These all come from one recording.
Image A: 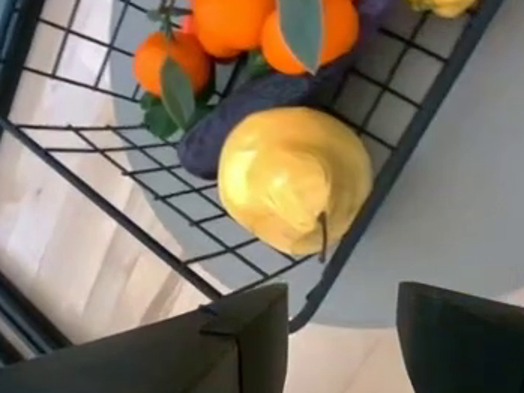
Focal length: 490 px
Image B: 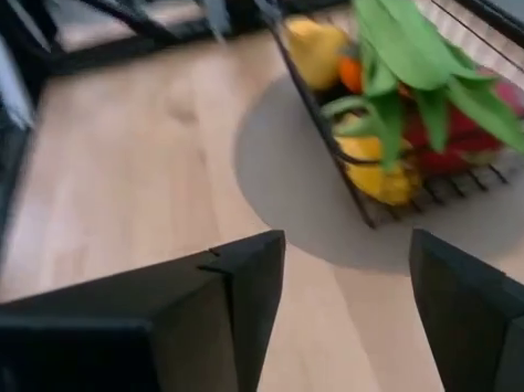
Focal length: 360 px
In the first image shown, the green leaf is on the left.
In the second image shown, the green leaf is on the right.
